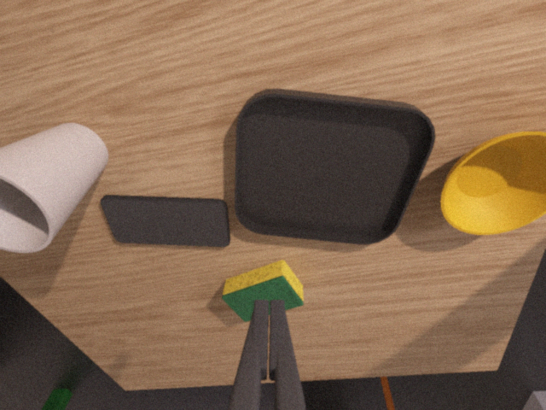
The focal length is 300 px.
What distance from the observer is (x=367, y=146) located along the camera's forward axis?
300mm

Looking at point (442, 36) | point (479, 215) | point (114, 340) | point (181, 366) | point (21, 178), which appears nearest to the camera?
point (21, 178)

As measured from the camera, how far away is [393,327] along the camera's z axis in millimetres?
480

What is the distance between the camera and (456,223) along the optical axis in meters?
0.32

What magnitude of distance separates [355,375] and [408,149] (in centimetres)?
47.1

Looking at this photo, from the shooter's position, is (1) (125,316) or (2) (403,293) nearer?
(2) (403,293)

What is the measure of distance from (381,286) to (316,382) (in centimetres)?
211.3

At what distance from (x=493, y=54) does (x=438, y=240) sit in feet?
0.68

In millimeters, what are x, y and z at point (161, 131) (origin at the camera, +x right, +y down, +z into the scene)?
(-113, -74, 305)

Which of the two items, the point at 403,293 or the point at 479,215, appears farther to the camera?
the point at 403,293

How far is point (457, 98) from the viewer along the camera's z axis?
0.27 meters

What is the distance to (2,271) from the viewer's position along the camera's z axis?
0.45 metres

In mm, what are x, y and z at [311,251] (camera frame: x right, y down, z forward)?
(50, 60, 392)

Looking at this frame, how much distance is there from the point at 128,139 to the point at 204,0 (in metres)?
0.15

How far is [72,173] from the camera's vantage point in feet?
0.86

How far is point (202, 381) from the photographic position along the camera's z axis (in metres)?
0.62

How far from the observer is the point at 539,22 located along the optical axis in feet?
0.78
